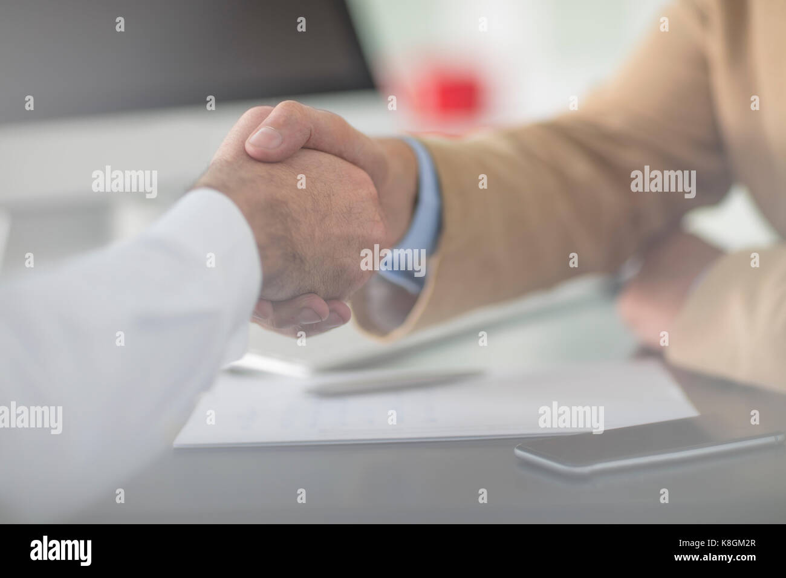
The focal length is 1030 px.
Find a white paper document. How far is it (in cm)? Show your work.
Pixel: (434, 407)
Opposite edges: (186, 423), (681, 395)
Span in the image = sqrt((681 - 186)^2 + (423 - 395)^2) = 496 px
Actual span: about 28.0 cm
Distance from the camera = focal length * actual span / span in the image = 1030 * 28.0 / 496 = 58.1 cm
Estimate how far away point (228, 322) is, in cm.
48.5
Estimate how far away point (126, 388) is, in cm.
44.6
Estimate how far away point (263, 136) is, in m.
0.529
